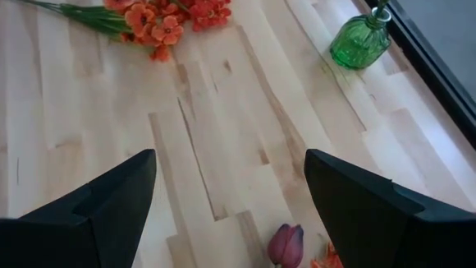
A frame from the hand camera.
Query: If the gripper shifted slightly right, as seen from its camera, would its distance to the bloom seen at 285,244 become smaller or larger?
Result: smaller
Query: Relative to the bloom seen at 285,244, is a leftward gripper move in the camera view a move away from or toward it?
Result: away from
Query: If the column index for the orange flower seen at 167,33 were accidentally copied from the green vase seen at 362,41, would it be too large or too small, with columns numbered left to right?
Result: too large
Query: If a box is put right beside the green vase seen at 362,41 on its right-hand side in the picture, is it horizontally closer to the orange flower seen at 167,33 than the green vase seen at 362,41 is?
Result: no
